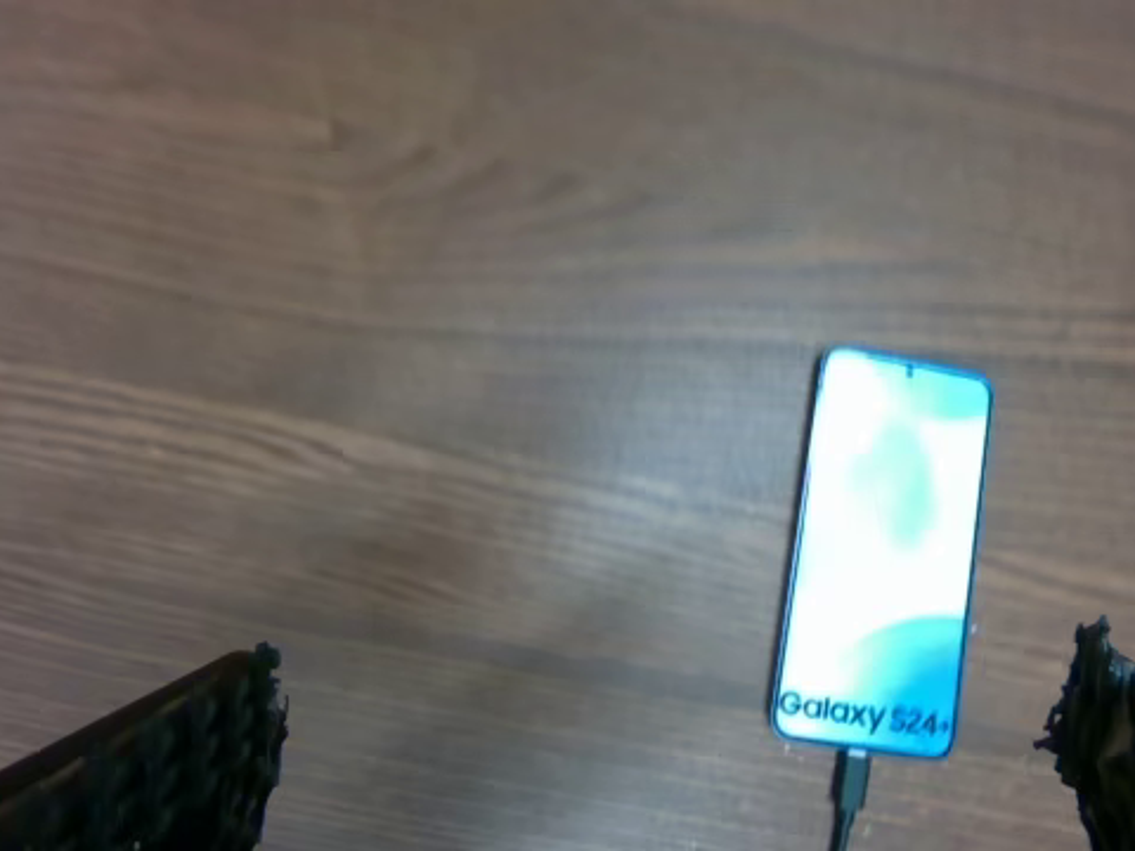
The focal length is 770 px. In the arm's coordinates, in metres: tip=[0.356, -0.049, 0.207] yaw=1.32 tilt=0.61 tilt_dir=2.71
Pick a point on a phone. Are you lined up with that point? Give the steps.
Phone: pixel (894, 464)
Going straight down, the gripper lands at: (577, 589)
Error right in the image ≈ 0.128 m
Error up in the image ≈ 0.050 m
Image right, in the arm's axes = (cos(yaw), sin(yaw)) = (cos(1.32), sin(1.32)) = (0.248, 0.969)
Image up, in the arm's axes = (-sin(yaw), cos(yaw)) = (-0.969, 0.248)
Move = error right · image right + error up · image up = 0.128 · (0.248, 0.969) + 0.050 · (-0.969, 0.248) = (-0.017, 0.136) m
New position = tip + move = (0.356, -0.049) + (-0.017, 0.136) = (0.339, 0.087) m
Length of the move = √((-0.017)² + 0.136²) = 0.137 m
Lined up (within 0.02 m)? 0.137 ≥ 0.02, so no
